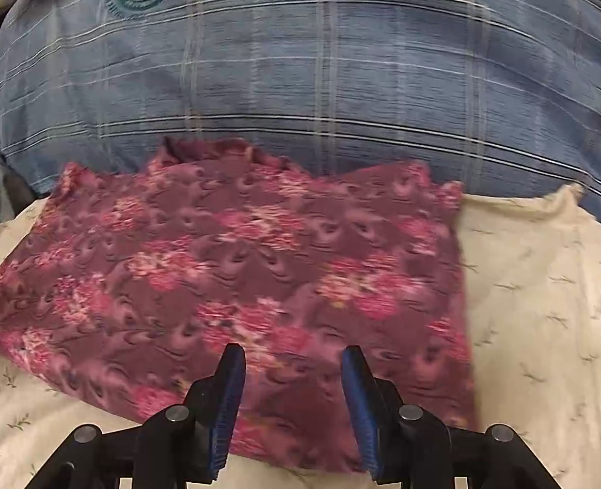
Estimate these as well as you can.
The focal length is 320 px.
Which is at less depth: the surface at (310, 42) or the surface at (136, 344)?
Answer: Of the surface at (310, 42) and the surface at (136, 344), the lower depth value goes to the surface at (136, 344).
I want to know how far the surface at (196, 107) is from the surface at (307, 259).
Answer: The distance separating the surface at (196, 107) and the surface at (307, 259) is roughly 24.2 centimetres.
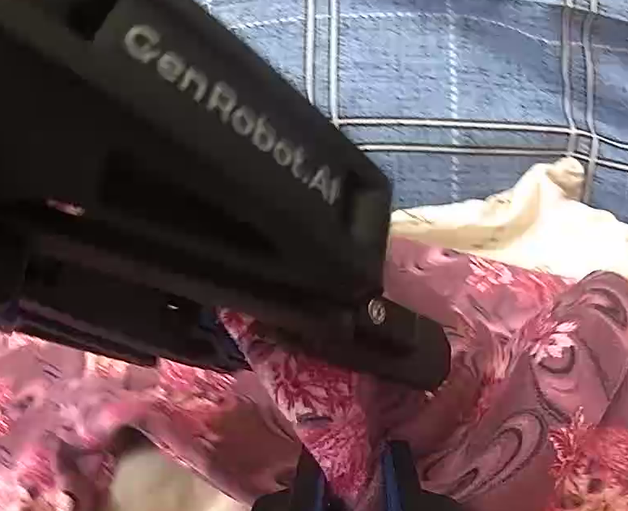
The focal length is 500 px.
Which is at less depth: the surface at (474, 30) or the surface at (75, 497)?
Answer: Of the surface at (474, 30) and the surface at (75, 497), the lower depth value goes to the surface at (75, 497).
I want to know how far the surface at (504, 5) is from the surface at (357, 463).
Answer: The distance separating the surface at (504, 5) and the surface at (357, 463) is roughly 27.7 centimetres.
